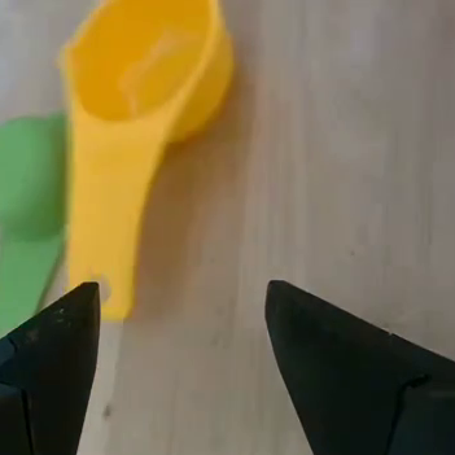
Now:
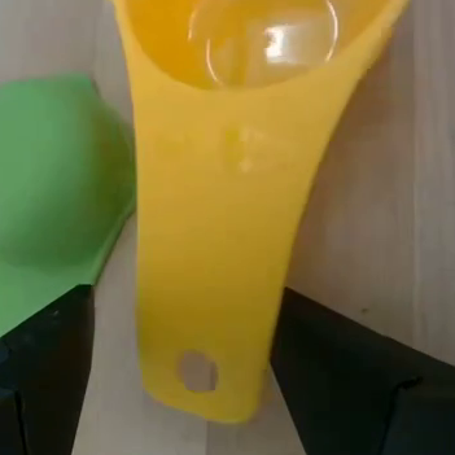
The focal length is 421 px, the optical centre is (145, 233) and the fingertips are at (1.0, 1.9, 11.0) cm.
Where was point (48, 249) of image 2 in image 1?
[30, 224]
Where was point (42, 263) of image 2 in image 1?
[29, 235]
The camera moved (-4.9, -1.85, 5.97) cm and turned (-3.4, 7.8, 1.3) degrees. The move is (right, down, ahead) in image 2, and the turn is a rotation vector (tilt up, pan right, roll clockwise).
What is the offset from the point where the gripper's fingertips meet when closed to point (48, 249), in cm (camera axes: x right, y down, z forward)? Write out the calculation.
In image 1: (30, 224)
Lens distortion: small
Corrected for the turn = (30, 224) rotated by (3.4, -7.8, -1.3) degrees = (-35, 201)
Shift in x = -35 - 48 = -83 px
Pixels from centre = -35 - 145 = -180 px
Depth = (focal length × move right - pixels from centre × move ahead) / shift = (421 × (-4.9) - (-180) × 5.97) / (-83) = (-2062.9 - (-1074.6)) / (-83) = -988.3 / (-83) = 11.9 cm
Right of the camera = (x - centre x) × depth / focal length = (48 - 145) × 11.9 / 421 = -2.7 cm
Down from the camera = (y - centre y) × depth / focal length = (249 - 233) × 11.9 / 421 = 0.5 cm
Offset = (right, down, depth) - fingertips = (-2.7, 0.5, 11.9) - (1.0, 1.9, 11.0) = (-3.7, -1.4, 0.9) cm
Would closing now pinch that exact spot? maybe
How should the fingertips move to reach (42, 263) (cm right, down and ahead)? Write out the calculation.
In image 1: (29, 235)
Lens distortion: small
Corrected for the turn = (29, 235) rotated by (3.4, -7.8, -1.3) degrees = (-36, 213)
Shift in x = -36 - 42 = -78 px
Pixels from centre = -36 - 145 = -181 px
Depth = (focal length × move right - pixels from centre × move ahead) / shift = (421 × (-4.9) - (-181) × 5.97) / (-78) = (-2062.9 - (-1080.57)) / (-78) = -982.33 / (-78) = 12.6 cm
Right of the camera = (x - centre x) × depth / focal length = (42 - 145) × 12.6 / 421 = -3.1 cm
Down from the camera = (y - centre y) × depth / focal length = (263 - 233) × 12.6 / 421 = 0.9 cm
Offset = (right, down, depth) - fingertips = (-3.1, 0.9, 12.6) - (1.0, 1.9, 11.0) = (-4.1, -1.0, 1.6) cm
Would closing now pinch that exact spot? no
